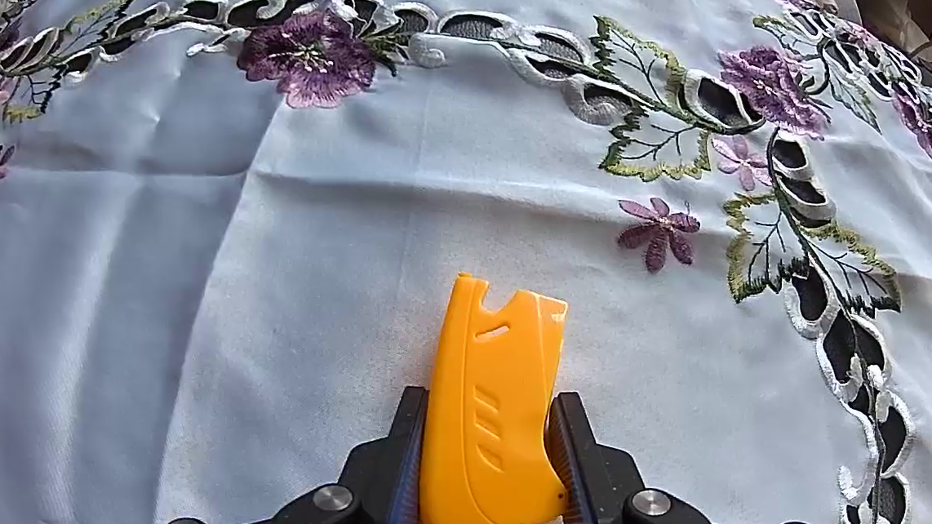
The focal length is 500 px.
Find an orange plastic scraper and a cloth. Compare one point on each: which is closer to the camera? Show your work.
Orange plastic scraper: at (490, 486), depth ~ 9.8 cm
Cloth: at (163, 235), depth ~ 13.2 cm
Depths: 9.8 < 13.2
Closer: orange plastic scraper
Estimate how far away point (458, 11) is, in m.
0.197
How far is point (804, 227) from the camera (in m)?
0.170
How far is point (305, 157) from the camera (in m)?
0.151
